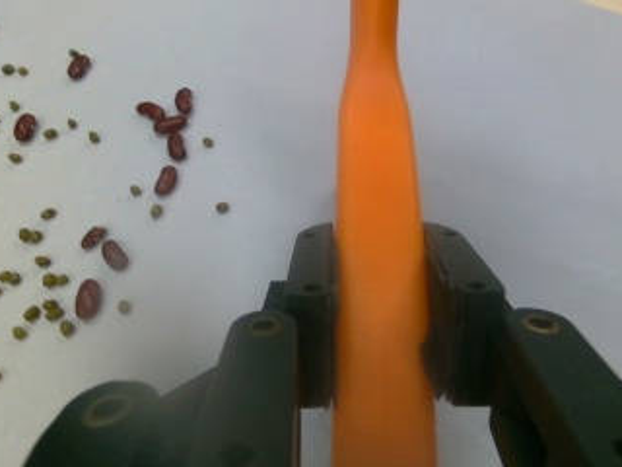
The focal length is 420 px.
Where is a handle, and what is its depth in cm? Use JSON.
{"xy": [380, 242], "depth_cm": 8.7}
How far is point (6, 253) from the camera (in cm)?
17.6
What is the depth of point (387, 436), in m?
0.074
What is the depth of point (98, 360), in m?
0.156
